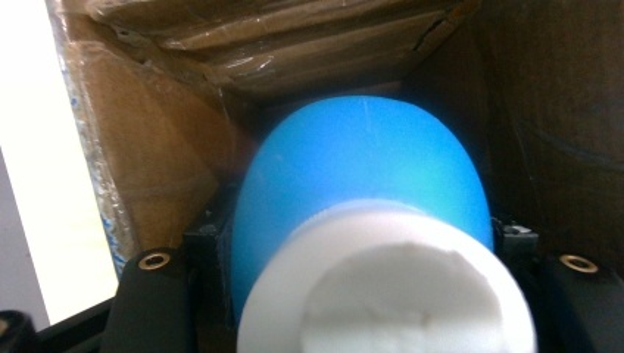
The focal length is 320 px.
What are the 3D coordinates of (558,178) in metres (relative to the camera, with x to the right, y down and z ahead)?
(0.061, 0.000, 0.078)

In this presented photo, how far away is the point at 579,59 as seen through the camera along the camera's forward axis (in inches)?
2.57

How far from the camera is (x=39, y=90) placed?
25.0 centimetres

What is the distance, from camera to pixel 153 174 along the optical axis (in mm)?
76

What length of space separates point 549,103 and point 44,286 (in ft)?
1.171

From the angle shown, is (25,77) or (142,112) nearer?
(142,112)

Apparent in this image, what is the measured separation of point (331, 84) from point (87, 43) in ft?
0.399

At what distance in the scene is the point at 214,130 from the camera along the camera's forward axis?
114mm

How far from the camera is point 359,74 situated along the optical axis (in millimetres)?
163

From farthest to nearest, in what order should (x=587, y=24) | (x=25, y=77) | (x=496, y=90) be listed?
(x=25, y=77) > (x=496, y=90) > (x=587, y=24)

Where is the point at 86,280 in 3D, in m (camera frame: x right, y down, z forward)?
(-0.187, 0.085, 0.261)

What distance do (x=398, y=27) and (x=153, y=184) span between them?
0.094 metres

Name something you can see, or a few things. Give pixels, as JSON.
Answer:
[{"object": "blue bottle", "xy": [364, 180]}]

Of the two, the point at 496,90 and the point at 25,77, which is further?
the point at 25,77

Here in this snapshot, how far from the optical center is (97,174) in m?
0.061

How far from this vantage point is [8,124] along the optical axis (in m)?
0.255

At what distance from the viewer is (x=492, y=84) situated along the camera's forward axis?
9.8cm

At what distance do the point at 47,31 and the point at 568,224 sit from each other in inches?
13.25
